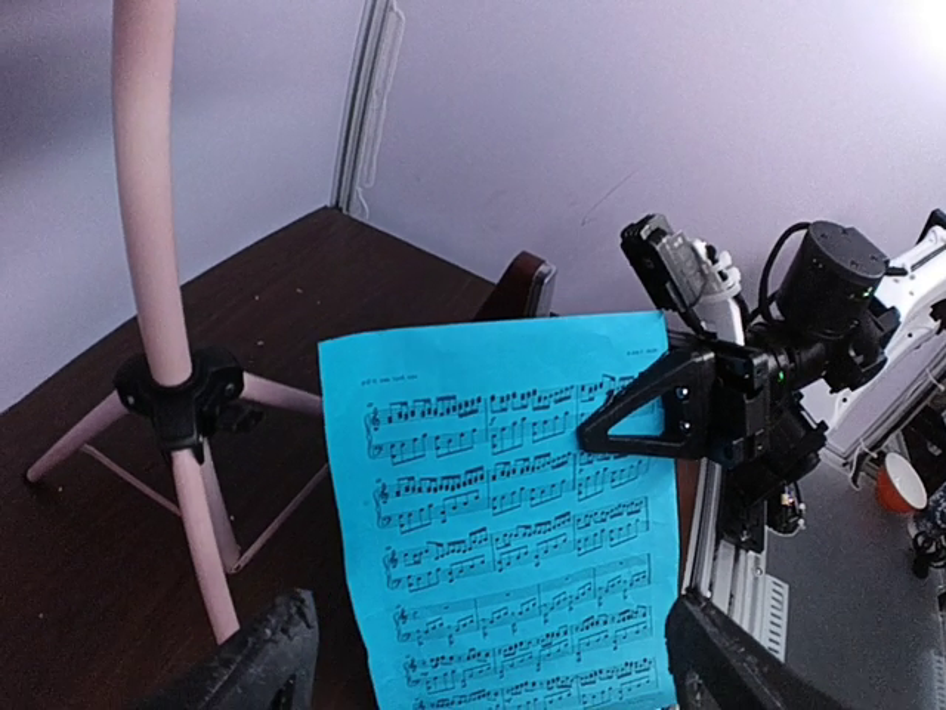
Tell me whether the jaws would still fall short of the leg at pixel [110, 410] once pushed 0.15 metres along their axis. (Y/N)
N
What left-right shift would put the TCP in line with the leg at pixel [110, 410], in m?
0.197 metres to the left
